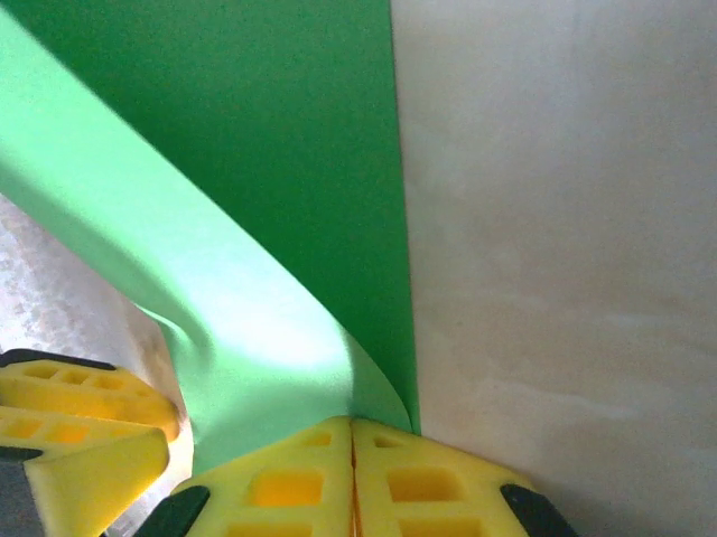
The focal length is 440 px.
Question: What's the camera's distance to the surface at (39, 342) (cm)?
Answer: 32.7

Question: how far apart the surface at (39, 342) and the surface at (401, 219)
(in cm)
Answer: 36.4

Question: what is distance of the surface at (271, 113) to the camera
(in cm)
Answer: 6.7

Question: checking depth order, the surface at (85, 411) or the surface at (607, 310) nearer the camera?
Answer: surface at (607, 310)

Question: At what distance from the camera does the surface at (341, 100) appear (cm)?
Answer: 6.2

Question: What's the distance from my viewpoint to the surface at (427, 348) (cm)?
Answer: 7.1

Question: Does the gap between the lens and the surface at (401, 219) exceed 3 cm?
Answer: yes

